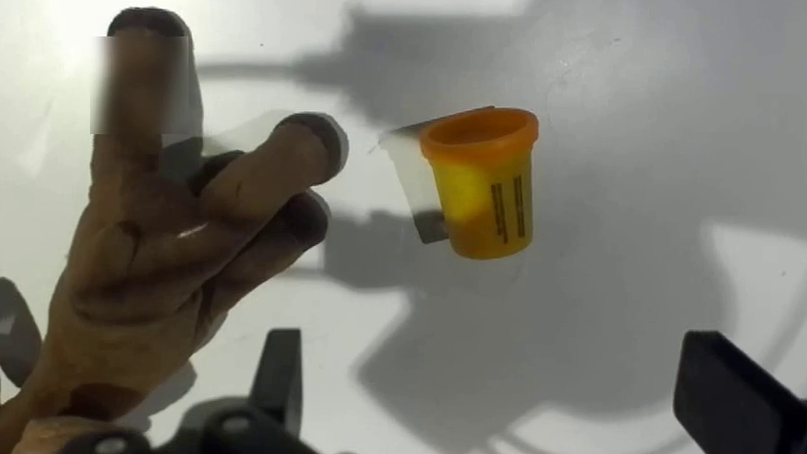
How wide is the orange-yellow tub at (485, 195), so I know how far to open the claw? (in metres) 0.040 metres
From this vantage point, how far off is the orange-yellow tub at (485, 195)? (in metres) 0.296 metres
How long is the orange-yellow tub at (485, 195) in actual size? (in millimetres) 69 millimetres
